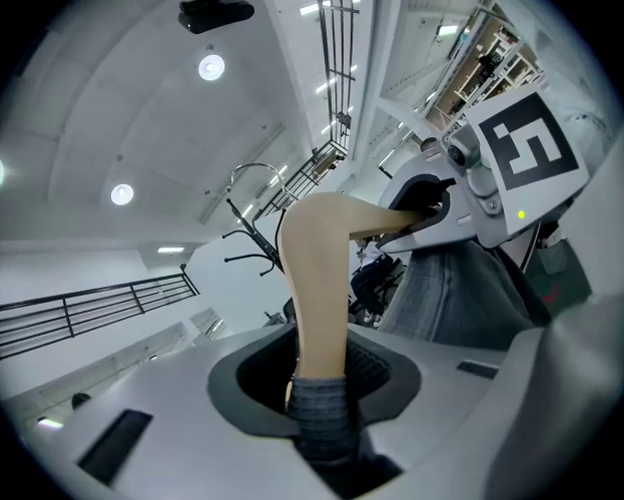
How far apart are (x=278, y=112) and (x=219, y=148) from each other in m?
2.191

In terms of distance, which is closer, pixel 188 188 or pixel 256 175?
pixel 188 188

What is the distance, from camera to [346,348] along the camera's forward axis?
3.36 inches

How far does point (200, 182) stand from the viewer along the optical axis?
3.889 metres

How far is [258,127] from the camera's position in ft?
12.649

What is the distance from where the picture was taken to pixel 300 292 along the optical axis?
93 millimetres

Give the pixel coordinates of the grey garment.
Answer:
[441, 297]

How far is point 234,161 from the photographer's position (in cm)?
432.0

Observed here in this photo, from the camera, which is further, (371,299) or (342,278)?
(371,299)

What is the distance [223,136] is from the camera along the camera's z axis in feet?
10.867

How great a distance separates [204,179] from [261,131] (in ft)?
7.890

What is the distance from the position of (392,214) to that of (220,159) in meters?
5.465

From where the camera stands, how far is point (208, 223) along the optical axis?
532.1 cm

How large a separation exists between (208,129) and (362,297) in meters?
5.154

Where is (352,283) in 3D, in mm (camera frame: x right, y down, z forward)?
(642, 530, 2351)

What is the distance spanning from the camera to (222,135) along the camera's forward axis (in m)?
3.267

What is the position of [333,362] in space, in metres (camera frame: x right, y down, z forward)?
(0.014, 0.072, 0.084)

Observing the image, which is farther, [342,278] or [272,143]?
[272,143]
